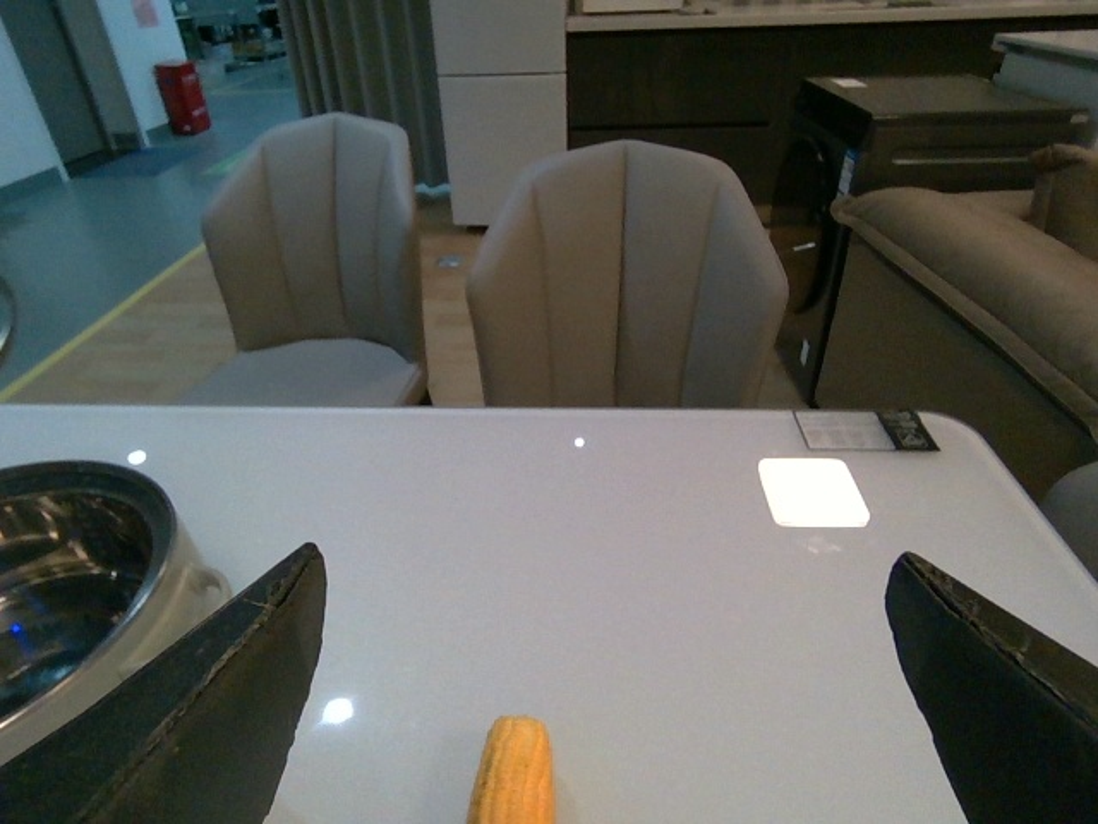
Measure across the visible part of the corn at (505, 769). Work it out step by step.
Real size ≈ 4.0 cm
Edge pixels: (479, 769), (551, 769)
Size in the image = 551 − 479 = 72 px
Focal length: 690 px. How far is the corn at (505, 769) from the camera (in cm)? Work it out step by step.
Depth = focal length × real size ÷ size in the image = 690 × 4.0 ÷ 72 = 38.3 cm
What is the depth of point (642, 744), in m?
0.443
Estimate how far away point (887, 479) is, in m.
0.685
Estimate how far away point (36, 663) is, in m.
0.462
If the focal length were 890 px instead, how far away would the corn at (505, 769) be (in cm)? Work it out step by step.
Depth = focal length × real size ÷ size in the image = 890 × 4.0 ÷ 72 = 49.4 cm
